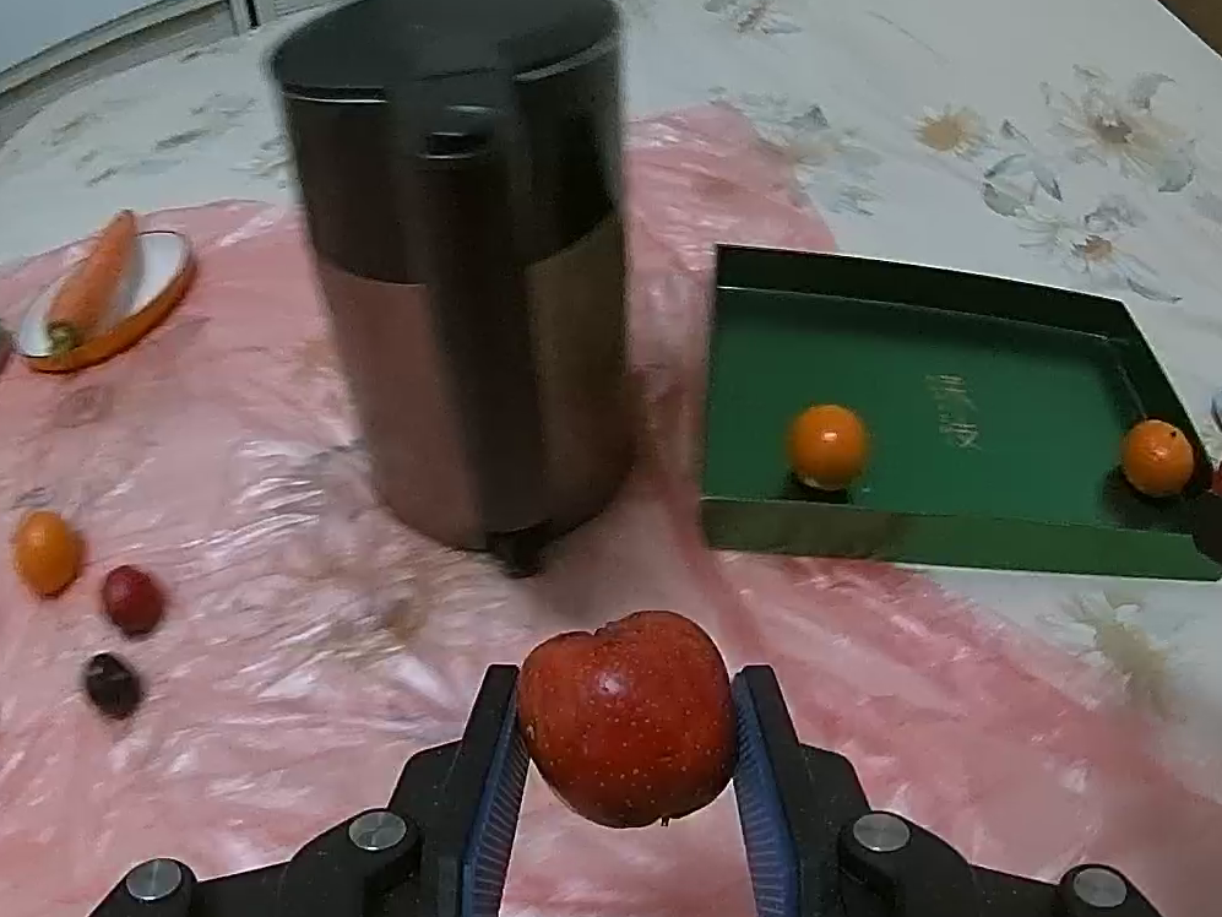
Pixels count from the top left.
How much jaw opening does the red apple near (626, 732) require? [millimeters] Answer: Roughly 30 mm.
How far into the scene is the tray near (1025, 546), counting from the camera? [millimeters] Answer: I'd say 315 mm.
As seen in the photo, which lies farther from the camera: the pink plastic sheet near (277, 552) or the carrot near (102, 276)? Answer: Probably the carrot.
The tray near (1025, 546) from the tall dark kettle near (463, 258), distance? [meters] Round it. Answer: Straight line: 0.28 m.
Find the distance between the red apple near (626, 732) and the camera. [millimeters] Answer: It's roughly 96 mm from the lens.
